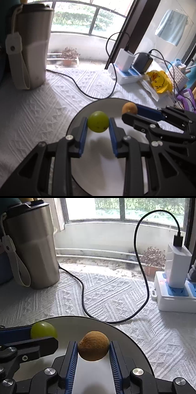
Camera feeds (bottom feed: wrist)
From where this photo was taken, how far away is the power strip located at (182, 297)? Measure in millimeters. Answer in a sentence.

From the lens, the power strip located at (182, 297) is about 173mm away.

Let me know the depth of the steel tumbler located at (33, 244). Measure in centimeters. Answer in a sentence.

Measured from the camera, the steel tumbler located at (33, 244) is 19.6cm away.

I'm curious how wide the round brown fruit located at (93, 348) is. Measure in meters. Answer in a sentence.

The round brown fruit located at (93, 348) is roughly 0.024m across.

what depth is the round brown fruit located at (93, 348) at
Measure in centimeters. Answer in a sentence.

From the lens, the round brown fruit located at (93, 348) is about 11.2cm away.

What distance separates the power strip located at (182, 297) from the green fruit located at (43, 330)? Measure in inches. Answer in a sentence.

The actual distance between the power strip located at (182, 297) and the green fruit located at (43, 330) is close to 7.3in.

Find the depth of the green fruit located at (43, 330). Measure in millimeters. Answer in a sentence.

The green fruit located at (43, 330) is at a depth of 142mm.

